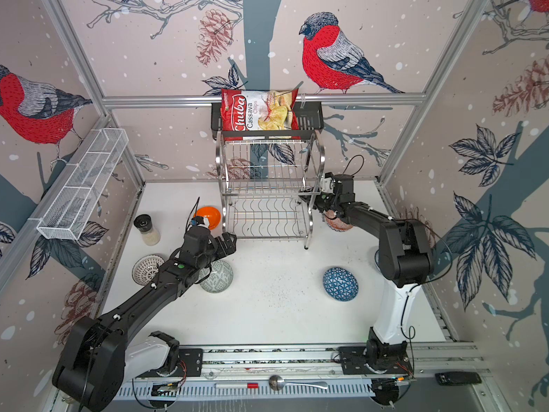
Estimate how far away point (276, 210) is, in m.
1.063
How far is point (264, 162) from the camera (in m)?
1.230
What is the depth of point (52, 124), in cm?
75.6
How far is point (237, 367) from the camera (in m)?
0.737
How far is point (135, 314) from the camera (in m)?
0.470
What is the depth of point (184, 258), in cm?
65.9
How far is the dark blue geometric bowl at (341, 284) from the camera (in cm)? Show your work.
Opposite edges: (323, 284), (359, 284)
True size: about 11.8 cm
Size in the image = 359 - 323 = 36 px
Focal length: about 250 px
Distance = focal length * true size / size in the image = 250 * 11.8 / 36 = 81.9 cm
